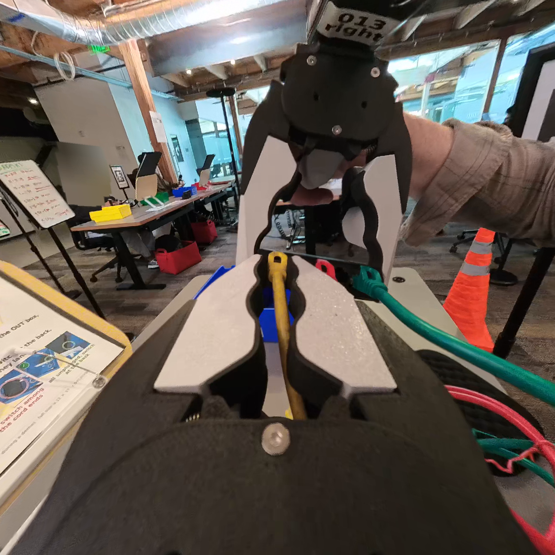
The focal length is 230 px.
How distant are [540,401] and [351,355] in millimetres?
1601

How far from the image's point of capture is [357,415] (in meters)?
0.06

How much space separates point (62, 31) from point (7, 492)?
4661mm

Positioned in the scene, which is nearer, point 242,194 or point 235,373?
point 235,373

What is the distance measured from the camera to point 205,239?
3528 mm

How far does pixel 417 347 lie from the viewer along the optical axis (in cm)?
46.3

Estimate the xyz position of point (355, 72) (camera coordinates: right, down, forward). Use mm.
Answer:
(48, -126, 143)

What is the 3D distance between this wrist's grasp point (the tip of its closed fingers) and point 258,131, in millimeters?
82

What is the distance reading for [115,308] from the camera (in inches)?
86.97

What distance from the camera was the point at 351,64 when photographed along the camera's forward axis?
14.2 centimetres

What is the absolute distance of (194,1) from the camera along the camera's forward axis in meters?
2.73

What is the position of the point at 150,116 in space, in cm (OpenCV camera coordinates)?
(-201.9, -255.8, 370.9)

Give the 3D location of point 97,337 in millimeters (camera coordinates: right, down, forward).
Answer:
(-233, 77, 301)

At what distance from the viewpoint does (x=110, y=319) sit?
80.86 inches

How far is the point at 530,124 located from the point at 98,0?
4957 mm

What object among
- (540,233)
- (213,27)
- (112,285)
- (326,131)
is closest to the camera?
(326,131)

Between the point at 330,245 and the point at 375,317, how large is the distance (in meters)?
2.93

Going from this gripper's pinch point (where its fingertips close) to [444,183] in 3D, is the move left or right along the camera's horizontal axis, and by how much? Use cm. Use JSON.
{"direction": "right", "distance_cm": 17.6}

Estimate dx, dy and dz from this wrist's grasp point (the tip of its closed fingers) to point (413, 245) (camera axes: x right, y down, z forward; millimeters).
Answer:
(168, -29, 145)

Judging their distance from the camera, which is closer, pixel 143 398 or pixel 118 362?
pixel 143 398

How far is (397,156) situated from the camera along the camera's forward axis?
15.4 cm

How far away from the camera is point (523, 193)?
243 millimetres

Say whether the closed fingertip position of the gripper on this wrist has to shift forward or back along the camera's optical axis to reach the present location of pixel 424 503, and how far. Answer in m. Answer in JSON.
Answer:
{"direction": "back", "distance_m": 0.102}

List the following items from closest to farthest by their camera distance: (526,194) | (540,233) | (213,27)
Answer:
(526,194) → (540,233) → (213,27)

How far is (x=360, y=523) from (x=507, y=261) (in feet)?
9.59

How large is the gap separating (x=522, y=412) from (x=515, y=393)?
114.0cm
